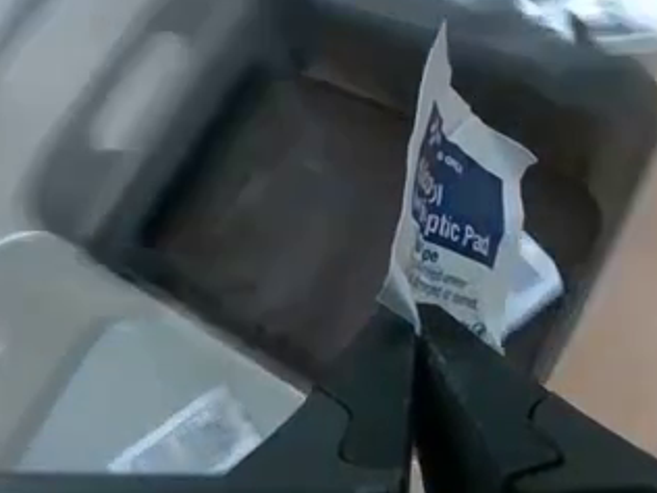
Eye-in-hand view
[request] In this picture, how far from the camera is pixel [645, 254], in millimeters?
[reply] 260 mm or so.
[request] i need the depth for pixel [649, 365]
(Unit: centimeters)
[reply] Approximately 24.6 cm.
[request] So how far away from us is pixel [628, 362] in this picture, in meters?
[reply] Its depth is about 0.248 m.
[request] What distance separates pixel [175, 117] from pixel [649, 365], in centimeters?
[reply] Approximately 21.8 cm.
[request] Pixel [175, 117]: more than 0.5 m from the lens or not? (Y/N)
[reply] N
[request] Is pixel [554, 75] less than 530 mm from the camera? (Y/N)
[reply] Y
